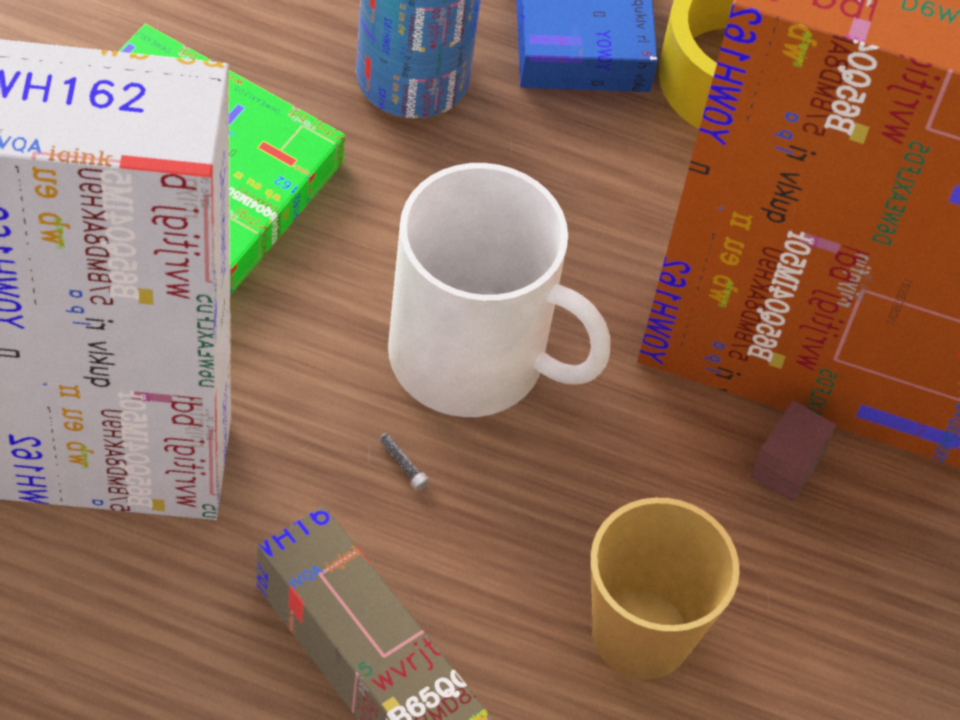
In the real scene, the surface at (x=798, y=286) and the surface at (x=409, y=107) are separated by 0.28 m, point to point.
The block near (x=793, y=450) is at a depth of 1.21 m.
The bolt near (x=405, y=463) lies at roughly 1.21 m from the camera.
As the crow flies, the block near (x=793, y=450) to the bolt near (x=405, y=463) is 0.20 m.
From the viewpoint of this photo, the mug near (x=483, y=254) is 1.25 m away.
